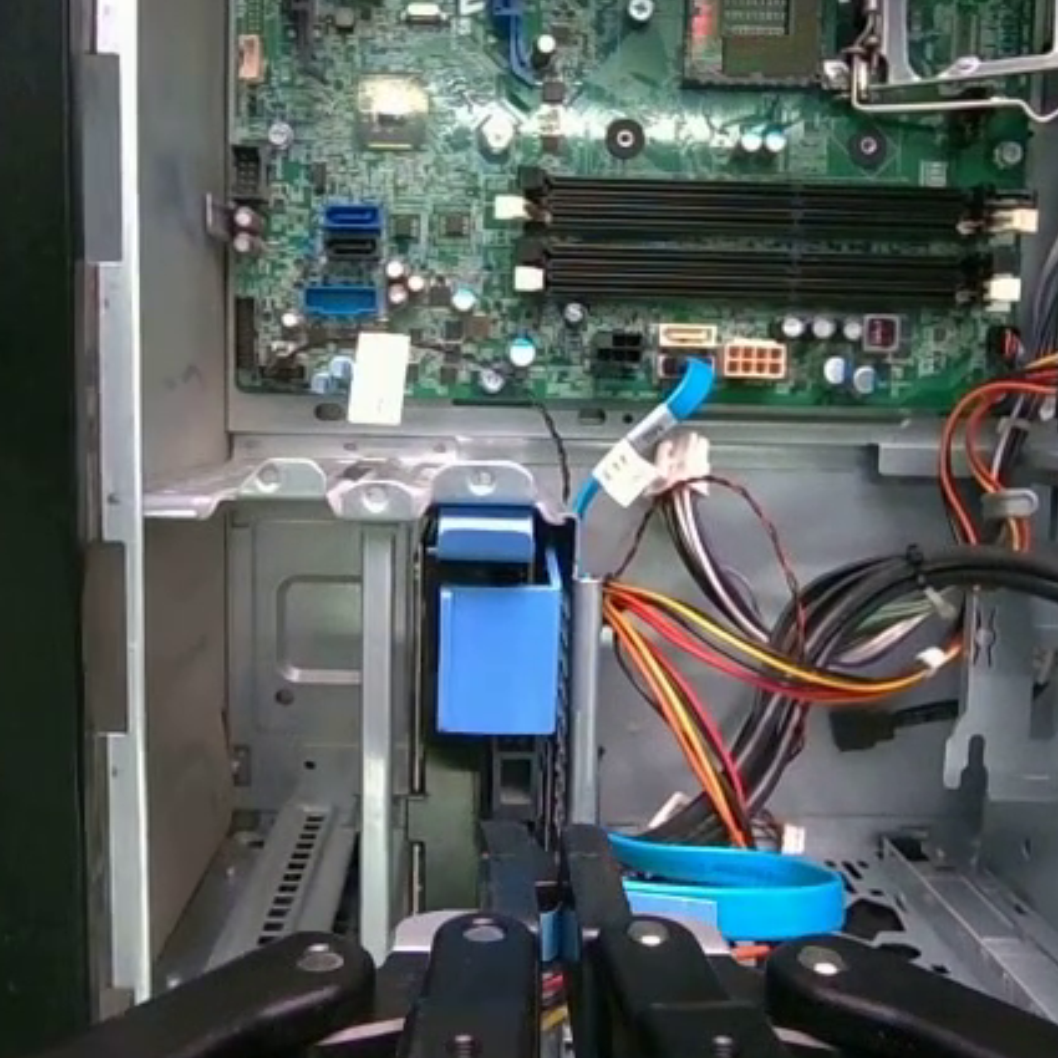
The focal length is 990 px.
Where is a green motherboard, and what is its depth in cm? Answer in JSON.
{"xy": [546, 143], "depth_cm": 29.7}
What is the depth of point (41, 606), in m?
0.153
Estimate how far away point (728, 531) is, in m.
0.319
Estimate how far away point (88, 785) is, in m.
0.158
